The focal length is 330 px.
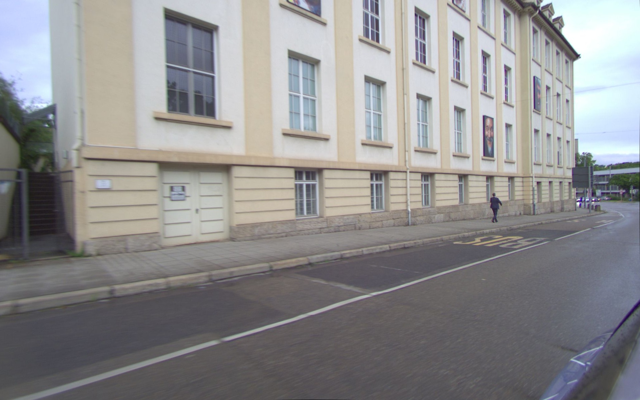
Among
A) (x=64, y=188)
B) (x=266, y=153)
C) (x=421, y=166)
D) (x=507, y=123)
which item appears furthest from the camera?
(x=507, y=123)

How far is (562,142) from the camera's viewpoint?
122 feet

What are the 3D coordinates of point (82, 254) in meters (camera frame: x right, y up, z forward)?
(-5.84, -1.40, 8.29)

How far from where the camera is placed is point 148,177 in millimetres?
9304

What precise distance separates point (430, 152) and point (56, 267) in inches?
708

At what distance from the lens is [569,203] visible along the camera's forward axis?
37.4 m

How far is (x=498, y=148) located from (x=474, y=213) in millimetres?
6848

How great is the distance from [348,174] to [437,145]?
27.0 ft

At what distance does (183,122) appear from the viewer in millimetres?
10033

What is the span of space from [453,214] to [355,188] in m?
9.26

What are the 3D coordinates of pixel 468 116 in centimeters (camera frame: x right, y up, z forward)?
(1049, 524, 2276)

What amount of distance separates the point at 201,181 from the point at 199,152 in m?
0.98

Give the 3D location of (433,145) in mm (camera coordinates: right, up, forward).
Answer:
(7046, 2918, 19855)

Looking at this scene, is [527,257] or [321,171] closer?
[527,257]

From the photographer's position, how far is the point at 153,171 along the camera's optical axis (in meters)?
9.37

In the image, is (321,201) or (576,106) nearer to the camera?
(321,201)

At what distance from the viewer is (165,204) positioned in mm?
9920

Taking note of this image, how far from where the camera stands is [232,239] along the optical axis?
11136 millimetres

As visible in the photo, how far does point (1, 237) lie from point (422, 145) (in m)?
19.2

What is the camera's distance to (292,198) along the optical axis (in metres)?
12.6

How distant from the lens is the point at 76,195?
833cm

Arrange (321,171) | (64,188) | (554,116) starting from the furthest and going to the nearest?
(554,116)
(321,171)
(64,188)

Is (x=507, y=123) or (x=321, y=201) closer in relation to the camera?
(x=321, y=201)
